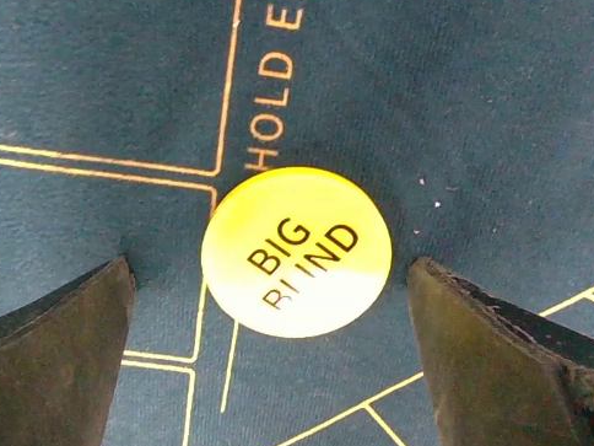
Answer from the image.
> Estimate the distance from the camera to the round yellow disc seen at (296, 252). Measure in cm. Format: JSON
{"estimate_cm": 14.1}
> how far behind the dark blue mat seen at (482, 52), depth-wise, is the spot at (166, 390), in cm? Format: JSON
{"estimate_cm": 4.6}
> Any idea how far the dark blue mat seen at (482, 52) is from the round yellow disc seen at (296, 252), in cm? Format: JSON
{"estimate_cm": 6.6}
